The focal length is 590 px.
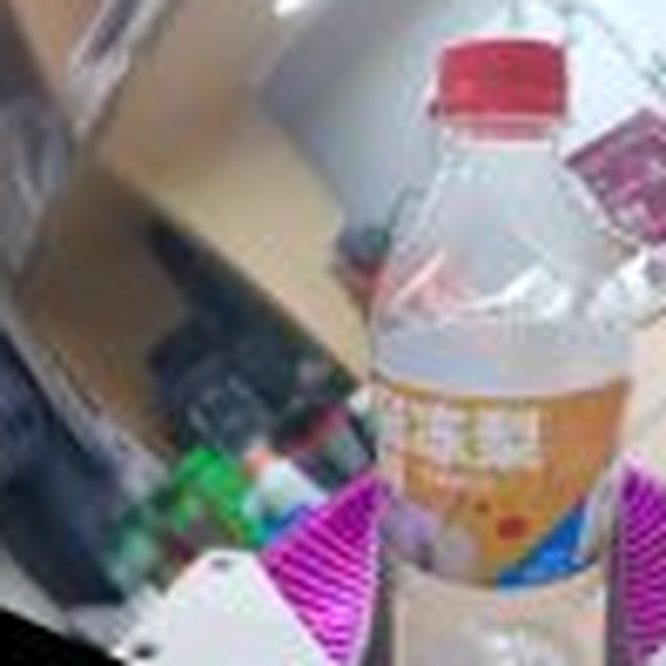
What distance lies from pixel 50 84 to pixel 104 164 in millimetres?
115

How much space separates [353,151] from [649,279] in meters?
0.478

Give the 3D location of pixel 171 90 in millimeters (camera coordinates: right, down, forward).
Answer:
(-172, -226, 534)

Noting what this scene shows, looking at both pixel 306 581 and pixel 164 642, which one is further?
pixel 306 581

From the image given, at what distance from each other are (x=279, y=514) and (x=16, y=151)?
52.9 centimetres

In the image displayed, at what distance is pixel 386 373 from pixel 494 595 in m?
0.050

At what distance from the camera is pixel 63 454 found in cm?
72.2

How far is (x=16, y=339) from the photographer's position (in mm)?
817

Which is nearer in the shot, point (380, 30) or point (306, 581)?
point (306, 581)

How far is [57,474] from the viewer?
0.693 metres

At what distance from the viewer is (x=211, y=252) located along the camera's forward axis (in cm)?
59.8

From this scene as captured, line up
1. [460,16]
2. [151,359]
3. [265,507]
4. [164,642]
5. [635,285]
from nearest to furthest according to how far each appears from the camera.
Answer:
[164,642], [635,285], [265,507], [460,16], [151,359]

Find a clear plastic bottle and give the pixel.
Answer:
[507,393]

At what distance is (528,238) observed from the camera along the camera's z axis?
95 mm

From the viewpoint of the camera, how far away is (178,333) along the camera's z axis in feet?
2.534

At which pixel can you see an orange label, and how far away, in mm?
(487,447), 98 mm

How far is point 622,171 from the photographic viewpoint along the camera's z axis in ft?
1.516

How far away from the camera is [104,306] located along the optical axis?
0.900 m

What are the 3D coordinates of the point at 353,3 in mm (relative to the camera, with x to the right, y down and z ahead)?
(6, -437, 707)
